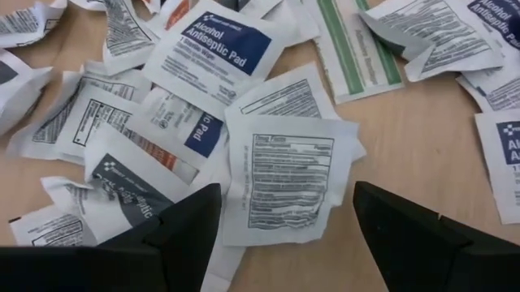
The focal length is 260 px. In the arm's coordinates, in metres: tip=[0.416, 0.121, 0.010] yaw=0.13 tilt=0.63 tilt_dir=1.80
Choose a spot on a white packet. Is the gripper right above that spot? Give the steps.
White packet: at (288, 180)
Where the gripper would land: (287, 191)
Error right in the image ~ 0.001 m
Error up in the image ~ 0.005 m
Image right, in the arm's axes = (cos(yaw), sin(yaw)) = (cos(0.13), sin(0.13)) = (0.992, 0.130)
Image up, in the arm's axes = (-sin(yaw), cos(yaw)) = (-0.130, 0.992)
Move = error right * image right + error up * image up = 0.001 * (0.992, 0.130) + 0.005 * (-0.130, 0.992) = (0.000, 0.005) m
Target = tip + move = (0.416, 0.121) + (0.000, 0.005) = (0.416, 0.126) m
Length of the move = sqrt(0.000**2 + 0.005**2) = 0.005 m
Lined up (within 0.02 m)? 0.005 < 0.02, so yes
